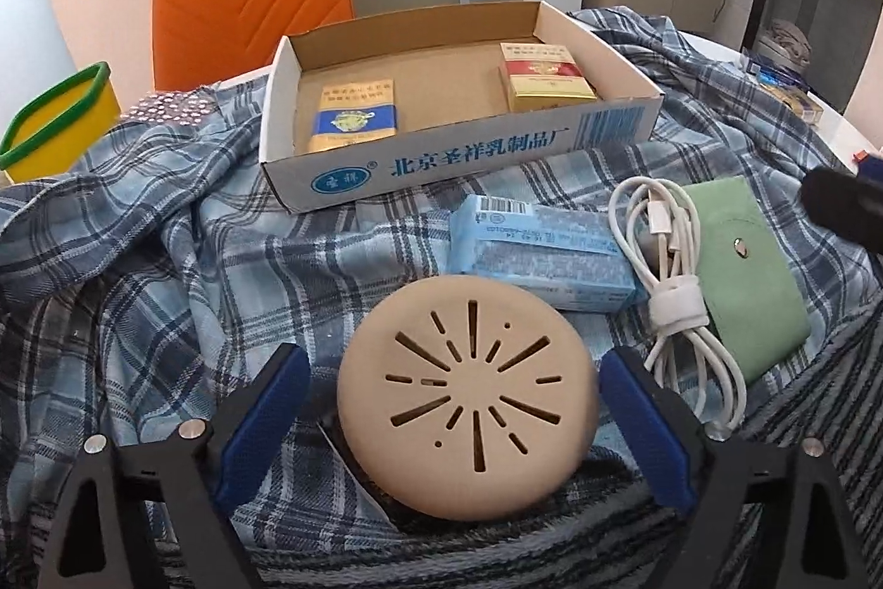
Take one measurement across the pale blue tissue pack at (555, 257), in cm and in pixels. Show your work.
Actual size ≈ 7.6 cm
Edges: (449, 241), (631, 269)
Apparent size = √((631 − 449)² + (269 − 241)²) = 184 px
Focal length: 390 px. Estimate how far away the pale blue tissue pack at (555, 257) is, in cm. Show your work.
Depth = focal length × actual size / apparent size = 390 × 7.6 / 184 = 16.1 cm
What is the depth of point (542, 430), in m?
0.098
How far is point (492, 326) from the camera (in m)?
0.120
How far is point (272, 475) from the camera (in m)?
0.115
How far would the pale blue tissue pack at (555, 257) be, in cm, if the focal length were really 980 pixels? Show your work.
Depth = focal length × actual size / apparent size = 980 × 7.6 / 184 = 40.5 cm
